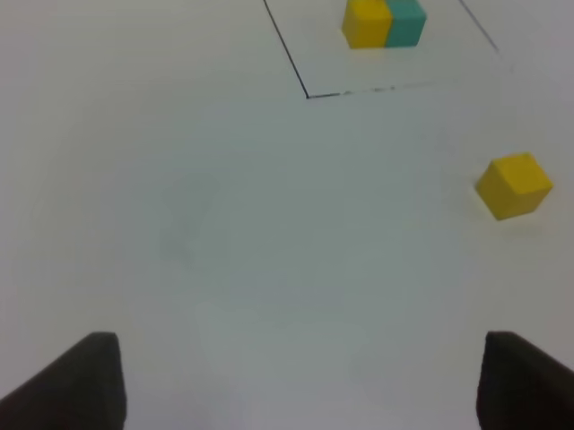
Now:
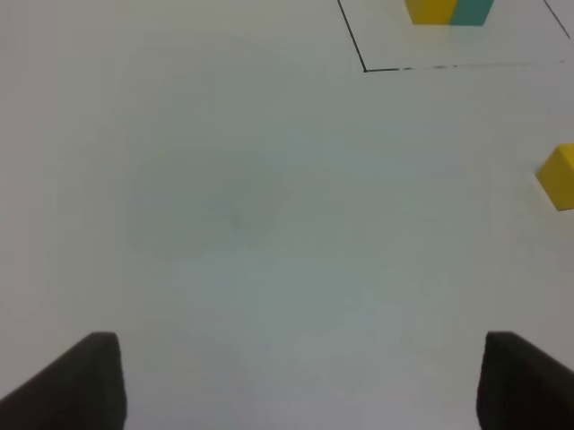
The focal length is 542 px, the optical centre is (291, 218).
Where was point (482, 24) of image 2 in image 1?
[415, 45]
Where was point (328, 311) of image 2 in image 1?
[287, 339]
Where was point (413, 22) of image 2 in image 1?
[351, 47]
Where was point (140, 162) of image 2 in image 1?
[90, 205]
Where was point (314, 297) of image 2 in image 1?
[272, 327]
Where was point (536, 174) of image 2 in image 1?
[475, 186]
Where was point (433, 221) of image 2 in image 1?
[382, 241]
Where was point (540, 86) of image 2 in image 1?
[473, 101]
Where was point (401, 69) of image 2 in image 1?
[342, 94]
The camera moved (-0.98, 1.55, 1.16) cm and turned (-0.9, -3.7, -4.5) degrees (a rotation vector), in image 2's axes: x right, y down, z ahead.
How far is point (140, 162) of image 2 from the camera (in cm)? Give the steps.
In image 1: (90, 205)
Lens distortion: small
Without the rotation = (90, 205) rotated by (0.9, 3.7, 4.5) degrees = (131, 183)
Parallax in y = 183 − 162 = 21 px
Pixels from centre = 183 − 218 = -35 px
Depth = (focal length × move down − pixels from centre × move ahead) / parallax = (542 × 1.55 − (-35) × 1.16) / 21 = (840.1 − (-40.6)) / 21 = 880.7 / 21 = 41.9 cm
